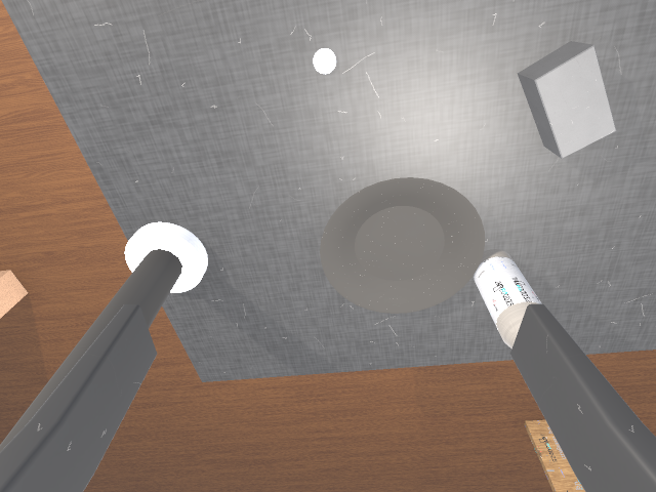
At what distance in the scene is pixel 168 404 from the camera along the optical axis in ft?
5.474

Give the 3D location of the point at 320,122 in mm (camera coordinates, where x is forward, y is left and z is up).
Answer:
(353, 7, 118)

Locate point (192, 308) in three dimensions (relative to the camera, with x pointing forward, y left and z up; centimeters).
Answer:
(48.9, 17.9, -8.2)

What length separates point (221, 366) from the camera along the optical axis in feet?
1.811

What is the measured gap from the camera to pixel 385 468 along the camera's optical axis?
1912 millimetres

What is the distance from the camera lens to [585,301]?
0.461 m

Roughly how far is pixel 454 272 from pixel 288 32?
29.9 centimetres

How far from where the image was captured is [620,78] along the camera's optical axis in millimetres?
324

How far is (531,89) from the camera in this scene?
311mm

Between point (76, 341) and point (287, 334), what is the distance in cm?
135.9

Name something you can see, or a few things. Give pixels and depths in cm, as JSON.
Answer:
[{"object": "plate", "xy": [402, 245], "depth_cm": 42.0}, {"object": "bottle", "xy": [504, 292], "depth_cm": 36.7}, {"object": "coin", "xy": [324, 60], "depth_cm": 32.2}, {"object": "block", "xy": [568, 98], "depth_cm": 30.0}]

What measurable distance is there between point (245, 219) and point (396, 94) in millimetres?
203

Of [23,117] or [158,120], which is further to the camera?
[23,117]

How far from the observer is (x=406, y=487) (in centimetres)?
201.0

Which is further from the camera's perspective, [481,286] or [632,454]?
[481,286]

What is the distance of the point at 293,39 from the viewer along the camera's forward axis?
316 millimetres

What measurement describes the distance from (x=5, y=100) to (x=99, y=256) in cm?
49.8

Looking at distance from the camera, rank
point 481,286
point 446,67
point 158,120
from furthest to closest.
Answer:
point 481,286, point 158,120, point 446,67
